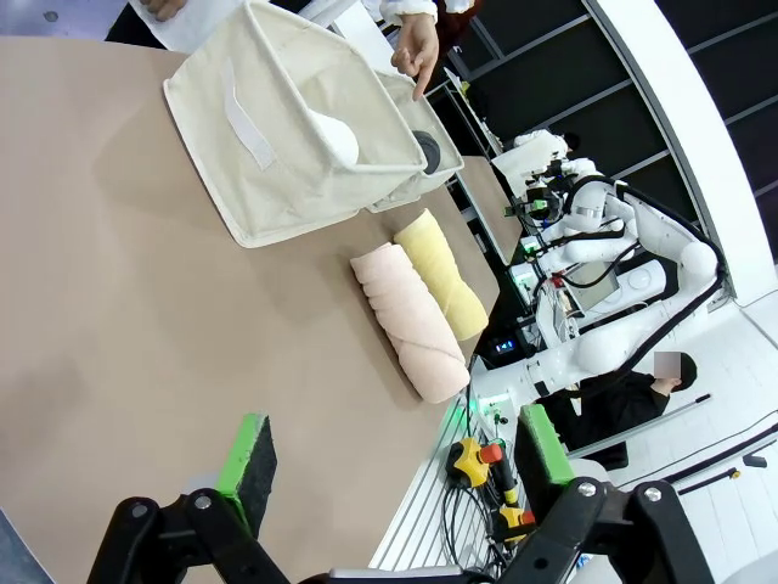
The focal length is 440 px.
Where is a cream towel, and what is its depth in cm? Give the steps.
Location: (407, 319)
Edge pixels: (375, 249), (450, 395)
Apparent size = √((450 - 375)² + (395 - 249)²) = 164 px
Real size ≈ 20.8 cm
Distance from the camera = focal length × real size / apparent size = 440 × 20.8 / 164 = 55.8 cm
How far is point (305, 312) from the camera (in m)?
0.455
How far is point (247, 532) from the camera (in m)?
0.081
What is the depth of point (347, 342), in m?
0.494
